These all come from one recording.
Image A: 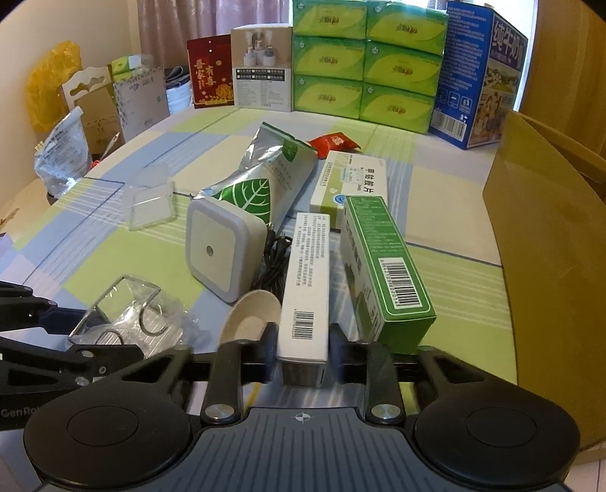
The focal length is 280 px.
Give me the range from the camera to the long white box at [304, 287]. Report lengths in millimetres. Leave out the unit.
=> 154
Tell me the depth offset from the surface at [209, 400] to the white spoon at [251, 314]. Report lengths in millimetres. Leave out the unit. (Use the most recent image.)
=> 110
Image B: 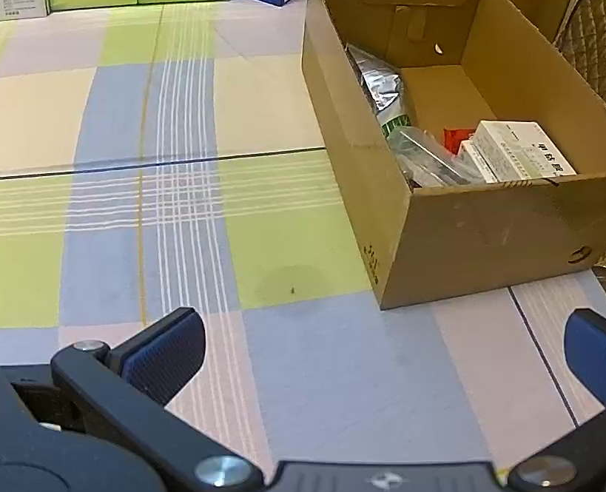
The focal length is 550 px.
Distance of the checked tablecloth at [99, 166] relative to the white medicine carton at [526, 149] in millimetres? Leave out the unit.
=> 408
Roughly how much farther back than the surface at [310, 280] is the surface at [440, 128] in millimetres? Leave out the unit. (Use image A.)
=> 289
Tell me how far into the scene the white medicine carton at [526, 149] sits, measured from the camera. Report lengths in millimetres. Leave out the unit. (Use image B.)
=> 474
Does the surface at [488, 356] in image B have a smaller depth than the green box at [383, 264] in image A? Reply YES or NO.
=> NO
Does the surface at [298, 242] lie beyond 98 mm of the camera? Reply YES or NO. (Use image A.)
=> YES
